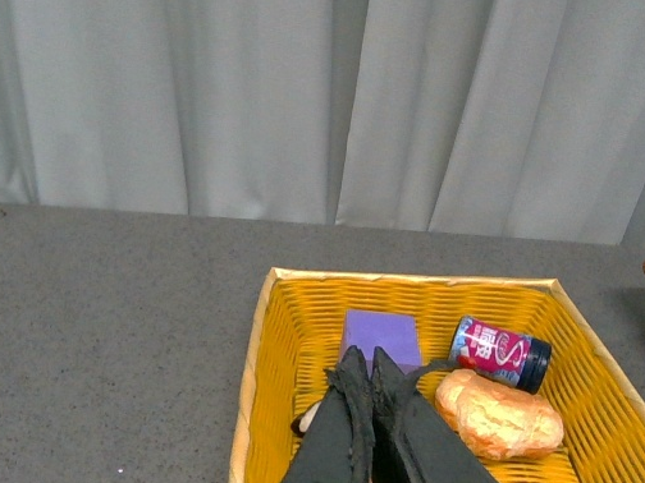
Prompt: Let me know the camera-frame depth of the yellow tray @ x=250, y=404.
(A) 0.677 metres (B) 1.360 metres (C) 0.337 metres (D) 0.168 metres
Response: C

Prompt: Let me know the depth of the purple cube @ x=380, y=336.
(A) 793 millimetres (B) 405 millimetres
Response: B

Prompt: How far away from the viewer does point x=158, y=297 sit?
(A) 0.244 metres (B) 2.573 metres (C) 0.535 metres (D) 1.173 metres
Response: C

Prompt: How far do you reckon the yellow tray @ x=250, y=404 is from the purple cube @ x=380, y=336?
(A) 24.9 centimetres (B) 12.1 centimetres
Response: B

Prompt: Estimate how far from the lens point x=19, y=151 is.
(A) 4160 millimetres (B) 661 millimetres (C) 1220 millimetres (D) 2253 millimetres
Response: B

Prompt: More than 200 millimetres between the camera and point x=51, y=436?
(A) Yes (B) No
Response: A

